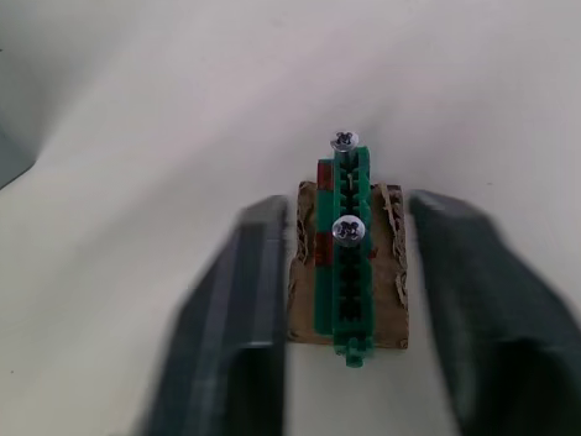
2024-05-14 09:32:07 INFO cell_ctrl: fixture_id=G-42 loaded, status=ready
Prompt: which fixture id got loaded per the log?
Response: The log shows fixture id G-42.

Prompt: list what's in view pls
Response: A green connector-like part, two cross-head screws, a brown cardboard-like piece, a pale surface, a grey item at the left edge and two dark gripper fingers.

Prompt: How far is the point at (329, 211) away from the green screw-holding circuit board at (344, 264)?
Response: 0.7 in

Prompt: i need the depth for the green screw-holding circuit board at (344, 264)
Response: 4.1 in

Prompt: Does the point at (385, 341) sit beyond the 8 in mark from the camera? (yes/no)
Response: no

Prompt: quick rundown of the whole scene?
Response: A wrist or hand-held camera looks at a pale surface, with two blurry dark gripper fingers on either side of a green slotted part. The part sits over a ragged brown piece and has two silver screws standing in it. A plain grey item is partly visible at the left edge.

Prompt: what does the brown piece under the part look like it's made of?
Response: It looks like cardboard, with rough torn edges.

